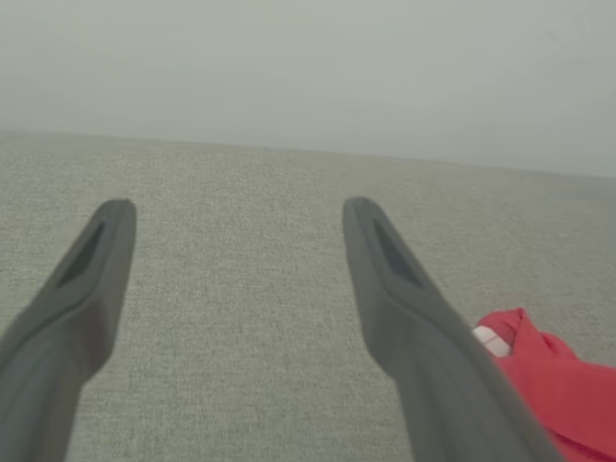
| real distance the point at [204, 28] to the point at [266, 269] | 37.1cm |
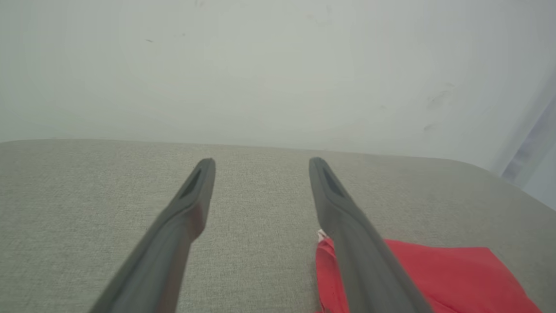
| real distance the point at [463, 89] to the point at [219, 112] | 76.3cm |
